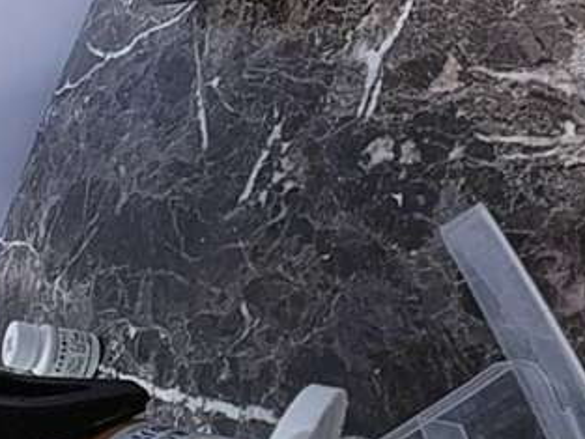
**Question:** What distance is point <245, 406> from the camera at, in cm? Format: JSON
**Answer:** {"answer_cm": 23.3}

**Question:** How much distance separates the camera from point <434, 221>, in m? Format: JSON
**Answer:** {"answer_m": 0.195}

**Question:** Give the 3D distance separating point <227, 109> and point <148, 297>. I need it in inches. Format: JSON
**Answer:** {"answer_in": 4.1}

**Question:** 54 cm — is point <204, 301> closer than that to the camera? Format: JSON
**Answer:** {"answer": true}

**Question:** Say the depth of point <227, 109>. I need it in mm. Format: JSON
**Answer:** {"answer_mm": 318}

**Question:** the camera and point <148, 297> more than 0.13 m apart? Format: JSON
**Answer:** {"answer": true}

